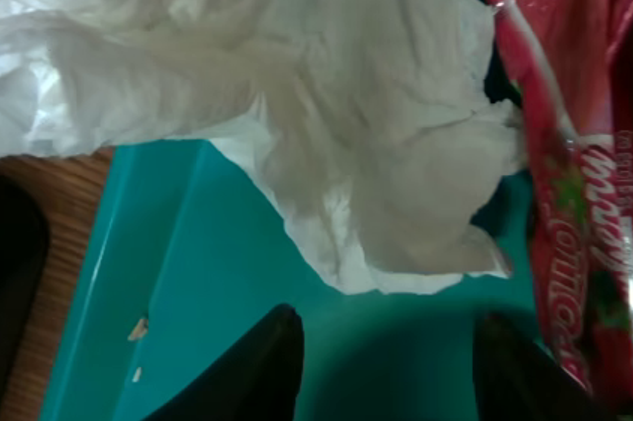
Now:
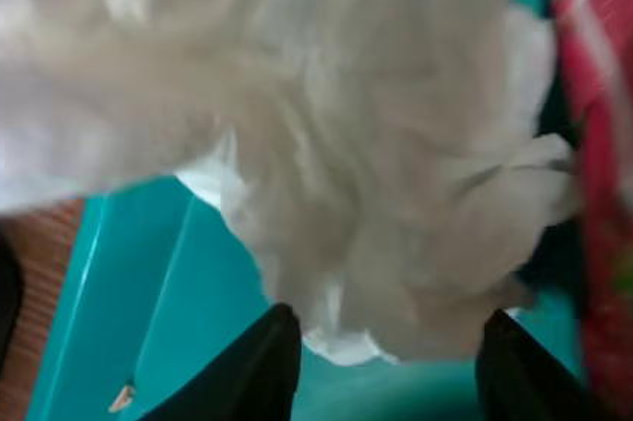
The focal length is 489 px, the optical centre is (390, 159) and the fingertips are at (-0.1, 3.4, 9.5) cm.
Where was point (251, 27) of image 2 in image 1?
[262, 25]
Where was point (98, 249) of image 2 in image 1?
[121, 205]
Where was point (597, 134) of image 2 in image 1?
[534, 91]
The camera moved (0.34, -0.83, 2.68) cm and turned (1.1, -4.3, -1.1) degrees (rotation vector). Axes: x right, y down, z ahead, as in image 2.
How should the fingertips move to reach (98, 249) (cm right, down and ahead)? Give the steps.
Same point in image 1: (121, 205)
Lens distortion: small
Corrected for the turn = (121, 205) rotated by (-1.1, 4.3, 1.1) degrees = (166, 208)
Parallax in x = 166 - 98 = 68 px
Pixels from centre = 166 - 390 = -224 px
Depth = (focal length × move right - pixels from centre × move ahead) / parallax = (489 × 0.34 - (-224) × 2.68) / 68 = (166.26 - (-600.32)) / 68 = 766.58 / 68 = 11.3 cm
Right of the camera = (x - centre x) × depth / focal length = (98 - 390) × 11.3 / 489 = -6.7 cm
Down from the camera = (y - centre y) × depth / focal length = (249 - 159) × 11.3 / 489 = 2.1 cm
Offset = (right, down, depth) - fingertips = (-6.7, 2.1, 11.3) - (-0.1, 3.4, 9.5) = (-6.6, -1.3, 1.8) cm
Between the fingers? no
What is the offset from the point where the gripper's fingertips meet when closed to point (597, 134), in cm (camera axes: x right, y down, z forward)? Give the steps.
Same point in image 1: (534, 91)
Lens distortion: small
Corrected for the turn = (534, 91) rotated by (-1.1, 4.3, 1.1) degrees = (576, 102)
Parallax in y = 102 - 134 = -32 px
Pixels from centre = 102 - 159 = -57 px
Depth = (focal length × move down - pixels from centre × move ahead) / parallax = (489 × (-0.83) - (-57) × 2.68) / (-32) = (-405.87 - (-152.76)) / (-32) = -253.11 / (-32) = 7.9 cm
Right of the camera = (x - centre x) × depth / focal length = (597 - 390) × 7.9 / 489 = 3.3 cm
Down from the camera = (y - centre y) × depth / focal length = (134 - 159) × 7.9 / 489 = -0.4 cm
Offset = (right, down, depth) - fingertips = (3.3, -0.4, 7.9) - (-0.1, 3.4, 9.5) = (3.4, -3.8, -1.6) cm
Between the fingers? no
